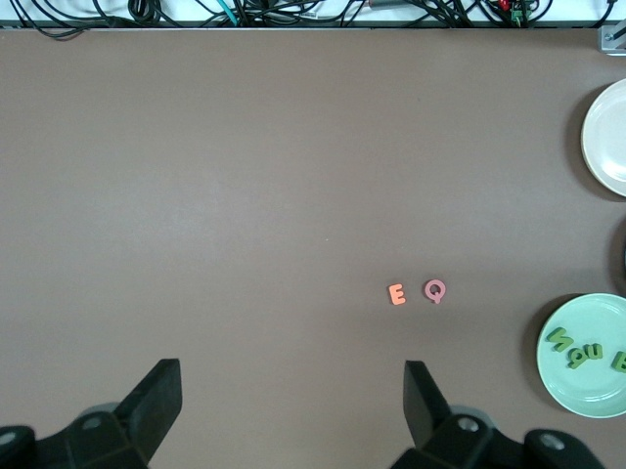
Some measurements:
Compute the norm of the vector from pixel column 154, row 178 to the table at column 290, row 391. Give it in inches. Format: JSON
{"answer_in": 16.5}
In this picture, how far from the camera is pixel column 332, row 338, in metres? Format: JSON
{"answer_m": 0.625}
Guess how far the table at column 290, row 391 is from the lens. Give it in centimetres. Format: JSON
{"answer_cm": 62.4}
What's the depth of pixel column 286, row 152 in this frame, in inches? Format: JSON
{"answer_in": 24.6}
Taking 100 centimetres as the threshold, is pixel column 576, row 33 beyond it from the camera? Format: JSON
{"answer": false}
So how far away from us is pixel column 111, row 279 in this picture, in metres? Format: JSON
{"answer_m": 0.623}
